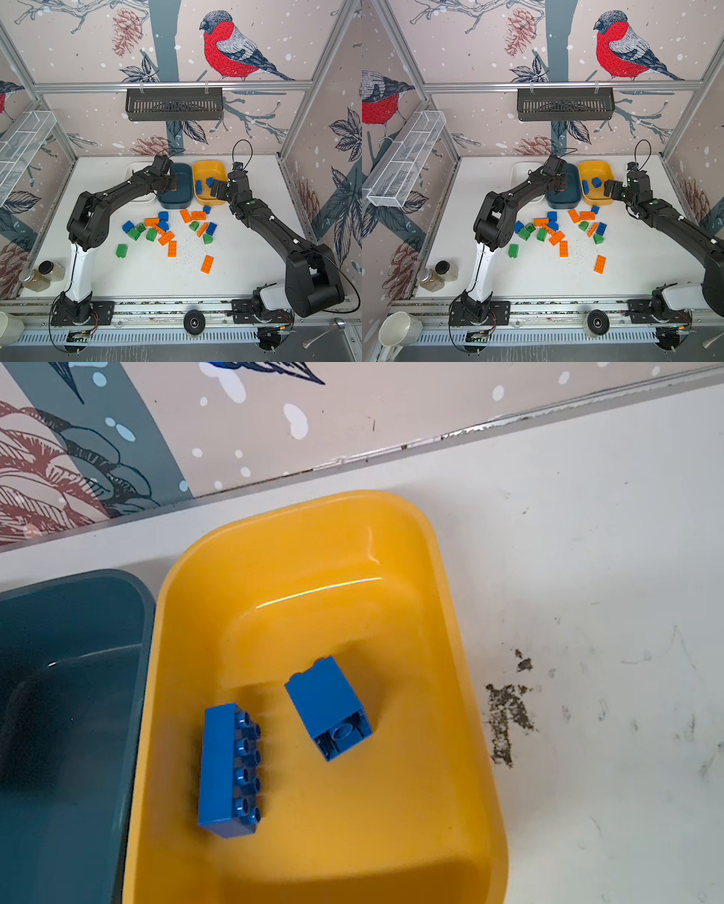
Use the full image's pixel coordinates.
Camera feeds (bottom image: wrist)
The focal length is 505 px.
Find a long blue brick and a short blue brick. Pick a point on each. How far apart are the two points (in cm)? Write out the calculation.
Long blue brick: pixel (228, 773), depth ≈ 26.8 cm
Short blue brick: pixel (329, 706), depth ≈ 26.9 cm
Offset in the image plane ≈ 6.3 cm
Depth offset = 26.9 - 26.8 = 0.1 cm
Total distance = √(offset in the image plane² + depth offset²) = √(6.3² + 0.1²) = 6.3 cm
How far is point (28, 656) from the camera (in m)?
0.360
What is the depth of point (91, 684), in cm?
35.6
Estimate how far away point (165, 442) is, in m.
0.428
